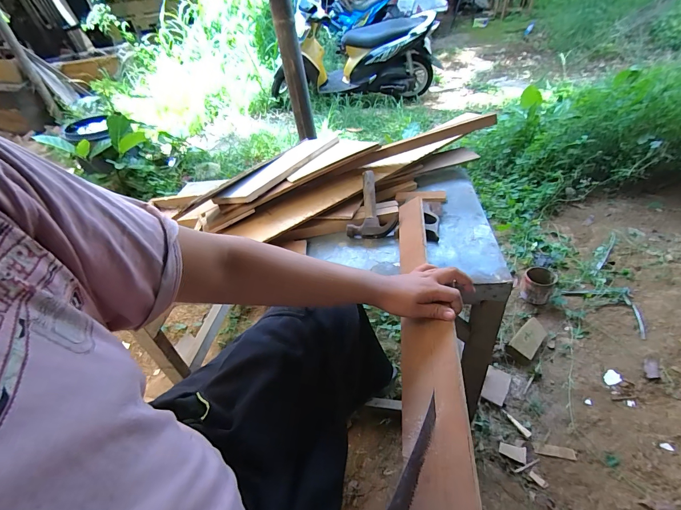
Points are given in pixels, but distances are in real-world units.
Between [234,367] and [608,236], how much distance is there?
64.73 inches

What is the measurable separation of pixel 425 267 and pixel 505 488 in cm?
68.5

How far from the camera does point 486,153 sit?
6.511ft

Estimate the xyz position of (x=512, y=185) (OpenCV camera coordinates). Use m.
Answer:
(0.910, -0.368, 1.753)

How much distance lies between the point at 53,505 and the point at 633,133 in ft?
7.255

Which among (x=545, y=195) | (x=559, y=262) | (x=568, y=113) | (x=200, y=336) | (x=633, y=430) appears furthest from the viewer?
(x=568, y=113)

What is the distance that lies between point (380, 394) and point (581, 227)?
121.5 cm

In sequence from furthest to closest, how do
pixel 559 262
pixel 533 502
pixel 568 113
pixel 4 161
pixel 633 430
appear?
pixel 568 113, pixel 559 262, pixel 633 430, pixel 533 502, pixel 4 161

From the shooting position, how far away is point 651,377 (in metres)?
0.988

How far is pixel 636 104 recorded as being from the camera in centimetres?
150.9

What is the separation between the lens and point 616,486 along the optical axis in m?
0.811

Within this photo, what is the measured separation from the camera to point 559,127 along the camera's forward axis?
1791 millimetres

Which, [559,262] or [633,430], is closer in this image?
[633,430]

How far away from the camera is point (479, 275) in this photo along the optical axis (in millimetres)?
664

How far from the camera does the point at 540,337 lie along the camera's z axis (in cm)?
112.7

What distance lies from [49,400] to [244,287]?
0.270 meters

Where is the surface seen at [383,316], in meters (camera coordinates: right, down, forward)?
(0.163, 0.235, 1.263)

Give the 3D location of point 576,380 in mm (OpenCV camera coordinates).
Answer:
(722, 385, 1011)

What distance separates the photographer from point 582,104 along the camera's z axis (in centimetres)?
180.1

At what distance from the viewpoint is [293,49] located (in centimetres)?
127.6

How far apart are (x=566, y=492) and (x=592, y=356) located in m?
0.440

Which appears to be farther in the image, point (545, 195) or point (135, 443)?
point (545, 195)

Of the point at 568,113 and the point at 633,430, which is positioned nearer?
the point at 633,430
